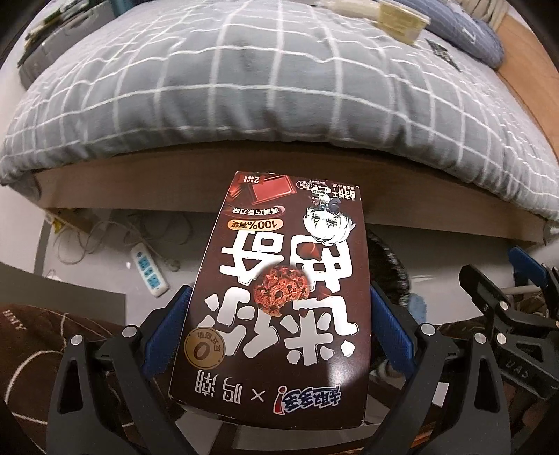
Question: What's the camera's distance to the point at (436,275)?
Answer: That's 0.613 meters.

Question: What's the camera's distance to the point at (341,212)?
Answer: That's 0.129 meters.

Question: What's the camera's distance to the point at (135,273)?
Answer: That's 0.561 meters.

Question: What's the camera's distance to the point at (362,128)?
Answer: That's 0.148 meters.

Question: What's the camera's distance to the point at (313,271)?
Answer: That's 0.107 meters.

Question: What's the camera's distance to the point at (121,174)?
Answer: That's 0.232 meters.

